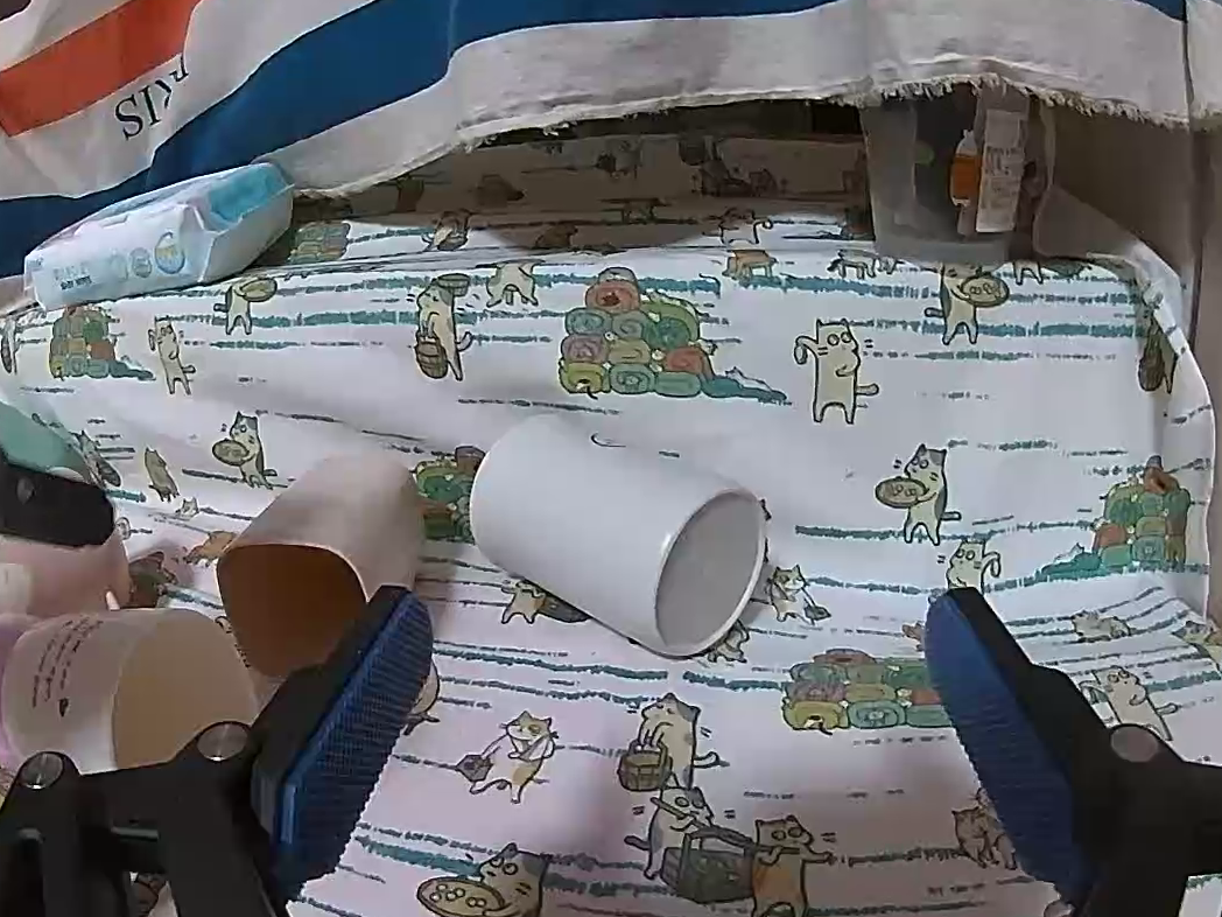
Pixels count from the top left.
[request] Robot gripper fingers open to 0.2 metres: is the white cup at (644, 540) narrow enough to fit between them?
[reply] Yes.
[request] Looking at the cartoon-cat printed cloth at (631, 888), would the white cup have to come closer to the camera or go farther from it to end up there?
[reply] Closer.
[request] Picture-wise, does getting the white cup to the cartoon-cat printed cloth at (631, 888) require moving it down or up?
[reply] Down.
